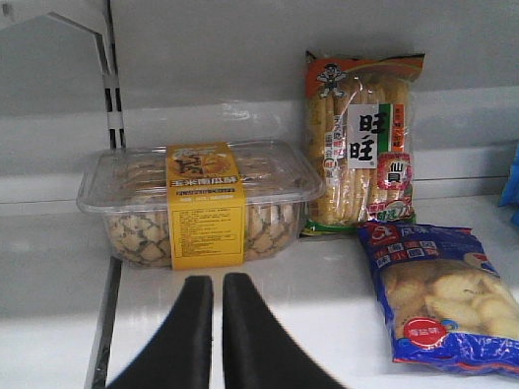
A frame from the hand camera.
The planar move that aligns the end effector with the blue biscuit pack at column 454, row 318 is 18.6 cm right and 15.5 cm down.
